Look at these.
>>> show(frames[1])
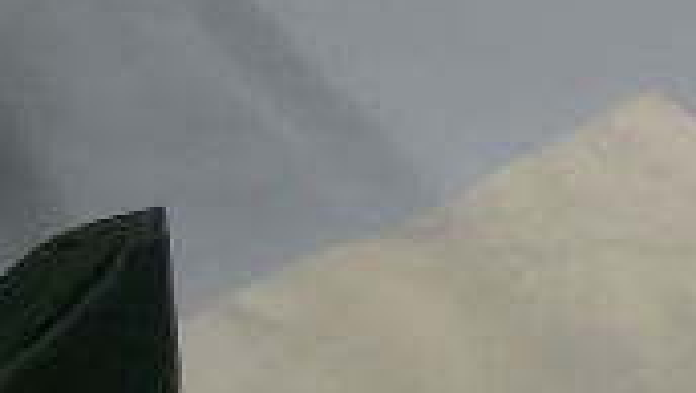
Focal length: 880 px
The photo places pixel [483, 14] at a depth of 13.1 inches.
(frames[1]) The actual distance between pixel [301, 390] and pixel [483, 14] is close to 6.9 inches.
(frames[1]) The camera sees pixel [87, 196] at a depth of 11.2 inches.
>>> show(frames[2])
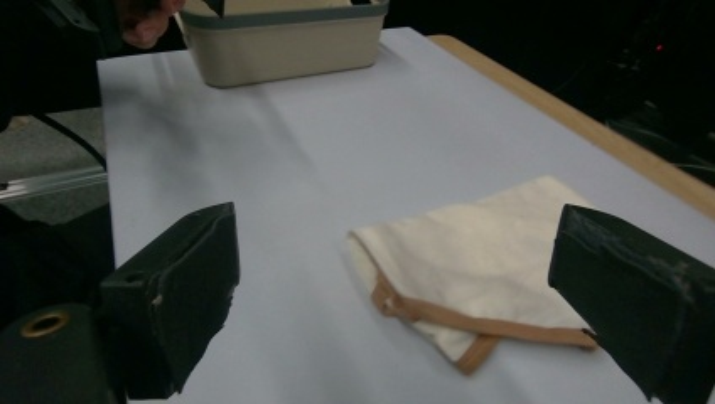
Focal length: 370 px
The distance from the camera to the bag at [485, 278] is 10.6 inches.
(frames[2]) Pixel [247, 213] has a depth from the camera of 12.3 inches.
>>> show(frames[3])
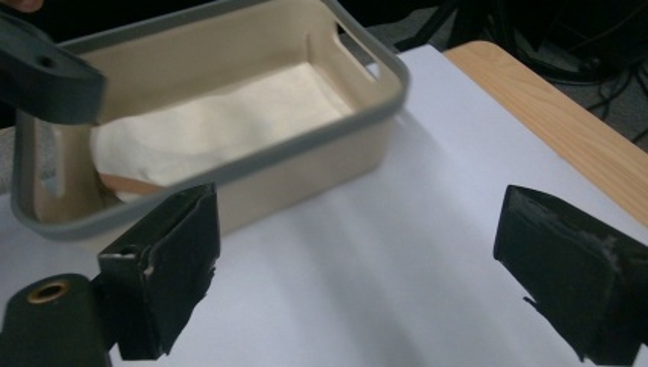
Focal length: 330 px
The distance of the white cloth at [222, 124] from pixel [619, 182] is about 14.8 inches.
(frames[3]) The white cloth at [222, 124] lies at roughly 12.4 inches from the camera.
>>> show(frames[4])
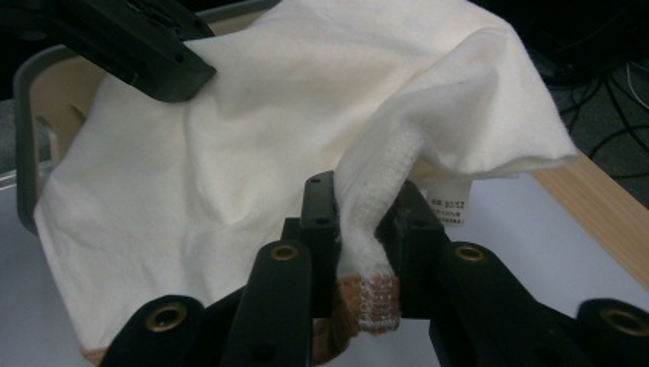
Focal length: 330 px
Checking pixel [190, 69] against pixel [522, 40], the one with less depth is pixel [190, 69].
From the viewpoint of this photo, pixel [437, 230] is 3.0 inches away.
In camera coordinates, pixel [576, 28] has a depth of 42.7 inches.
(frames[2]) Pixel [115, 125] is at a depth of 15.2 inches.
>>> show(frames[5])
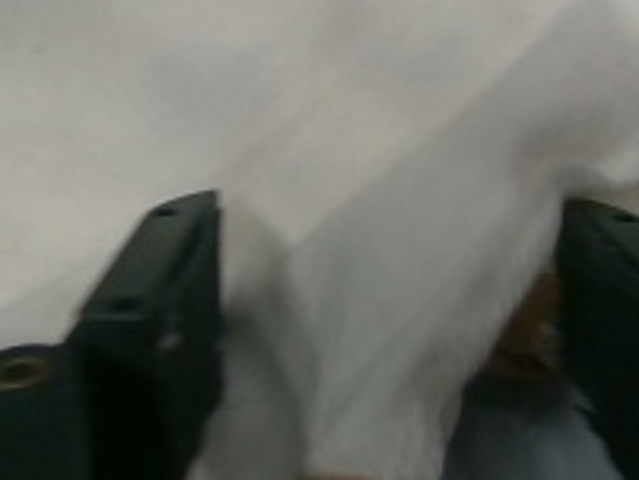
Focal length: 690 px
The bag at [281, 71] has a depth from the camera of 4.6 inches.
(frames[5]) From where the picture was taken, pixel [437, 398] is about 3.2 inches away.
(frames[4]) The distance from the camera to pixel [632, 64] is 54.8 inches.
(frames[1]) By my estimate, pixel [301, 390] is 8.6 inches from the camera.
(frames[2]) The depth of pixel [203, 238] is 2.7 inches.
